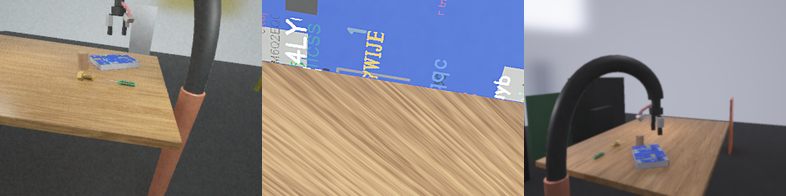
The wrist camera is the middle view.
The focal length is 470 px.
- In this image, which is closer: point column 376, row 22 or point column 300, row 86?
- Point column 376, row 22.
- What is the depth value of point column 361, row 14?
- 195 mm.
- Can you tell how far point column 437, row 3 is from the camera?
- 190 mm.
